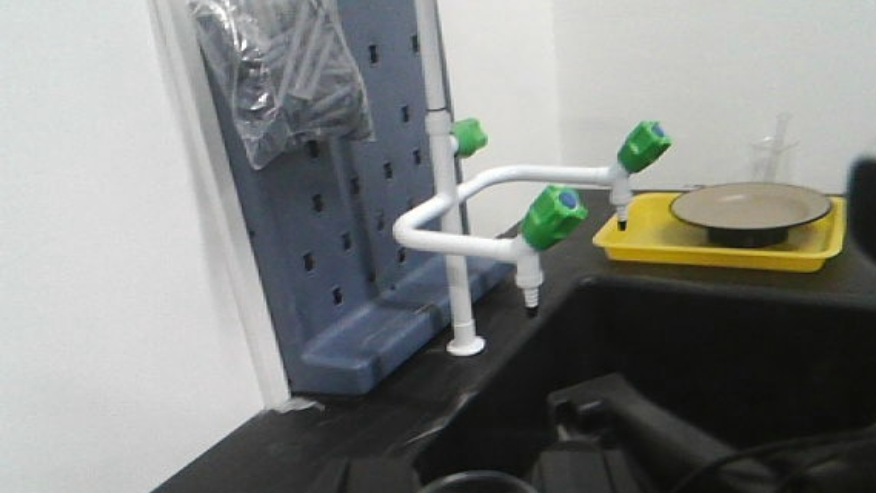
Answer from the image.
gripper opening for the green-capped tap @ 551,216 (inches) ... 1.5
